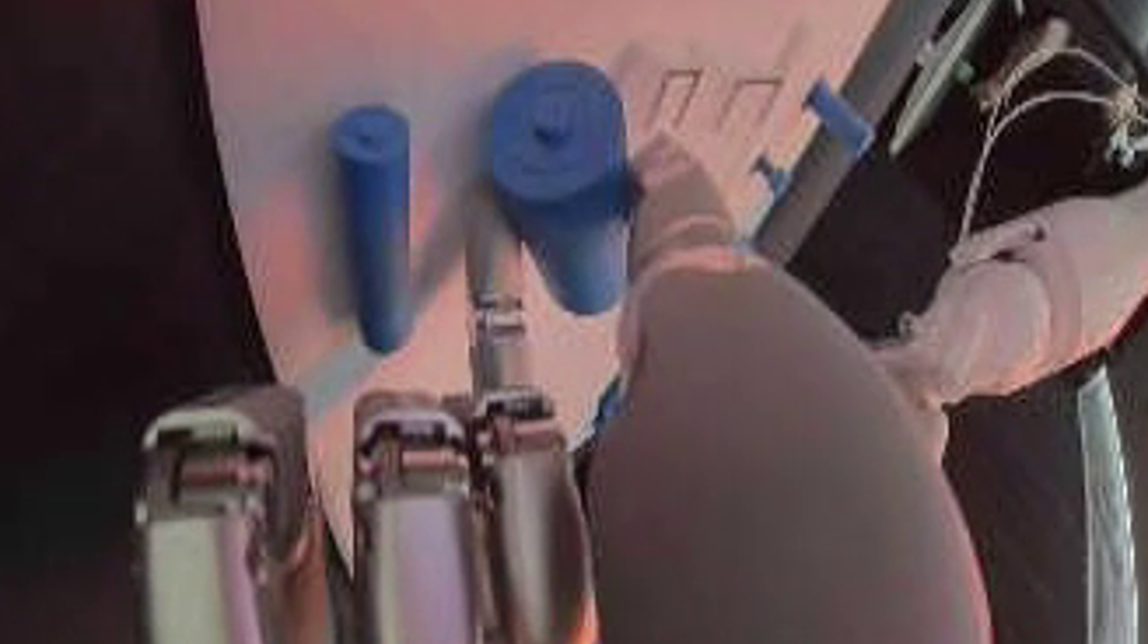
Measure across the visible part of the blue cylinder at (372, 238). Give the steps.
Actual size ≈ 4.5 cm
Edges: (370, 106), (375, 348)
Apparent size = √((375 - 370)² + (348 - 106)²) = 242 px
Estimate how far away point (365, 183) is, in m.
0.08
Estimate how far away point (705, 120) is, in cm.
15.6
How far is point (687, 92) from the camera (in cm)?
14.0
